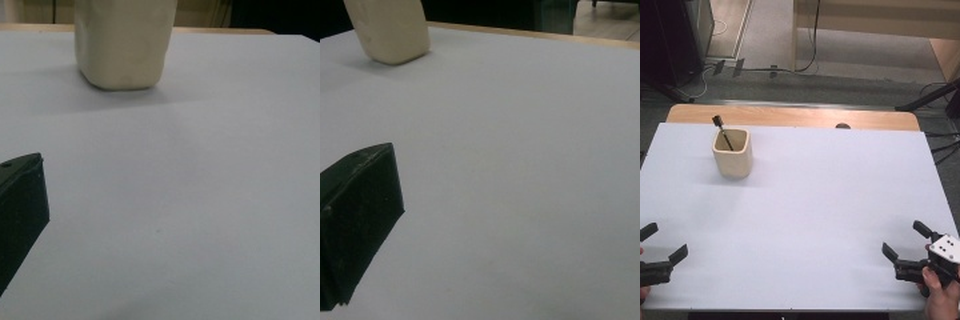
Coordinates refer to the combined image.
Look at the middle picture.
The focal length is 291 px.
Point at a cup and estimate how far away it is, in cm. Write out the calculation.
Position in the image: (388, 27)
Edges: (356, 32), (428, 32)
Span in the image = 428 - 356 = 72 px
Real span: about 9.7 cm
Depth = focal length * real span / span in the image = 291 * 9.7 / 72 = 39.2 cm
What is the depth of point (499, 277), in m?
0.15
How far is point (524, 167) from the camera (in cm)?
21.8
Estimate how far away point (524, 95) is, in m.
0.31
